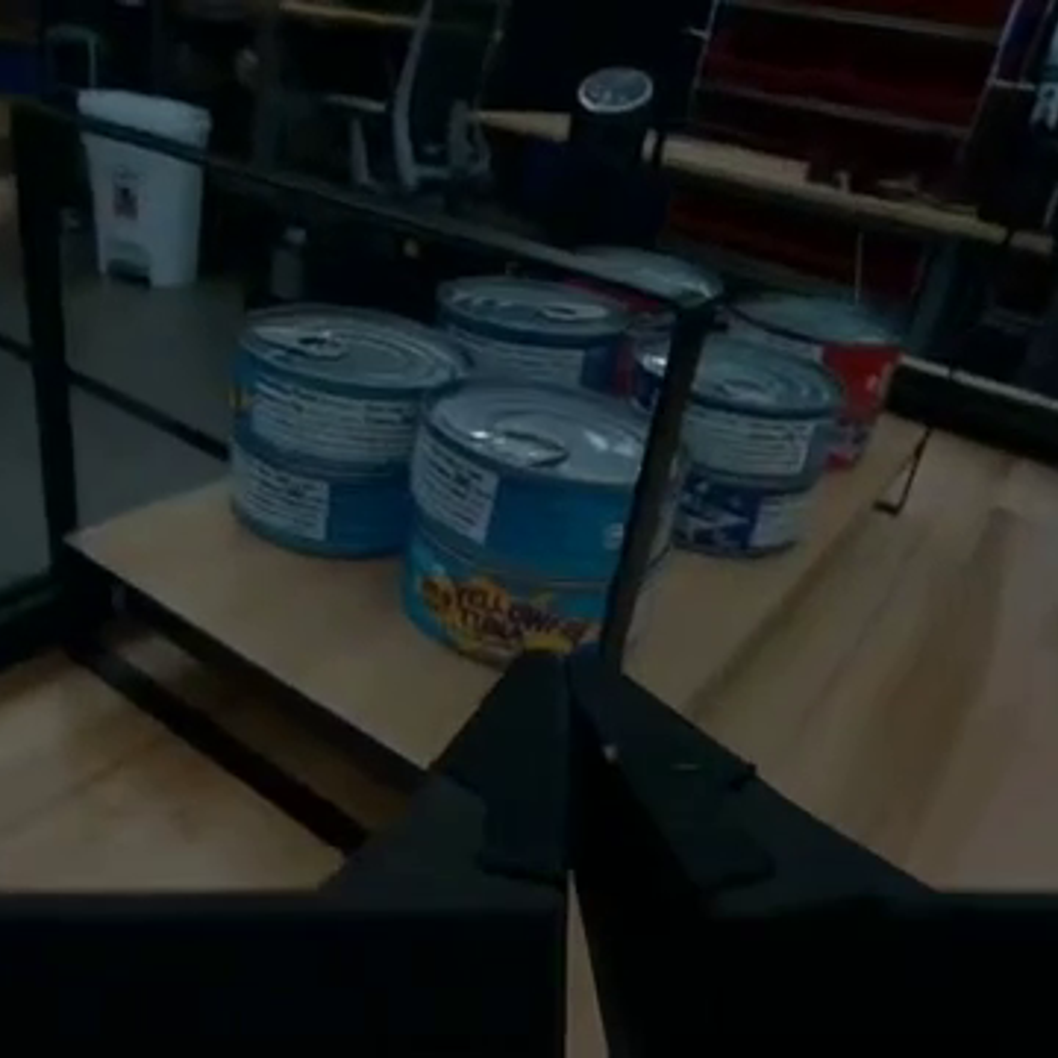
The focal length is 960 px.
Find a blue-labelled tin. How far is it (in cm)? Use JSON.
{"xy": [536, 327], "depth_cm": 38.2}
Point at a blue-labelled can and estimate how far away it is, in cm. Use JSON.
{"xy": [321, 509], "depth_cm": 32.1}
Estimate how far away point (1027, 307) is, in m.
2.684
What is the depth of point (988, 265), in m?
2.721
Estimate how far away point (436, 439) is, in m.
0.284
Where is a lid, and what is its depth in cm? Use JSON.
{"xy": [354, 348], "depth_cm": 33.1}
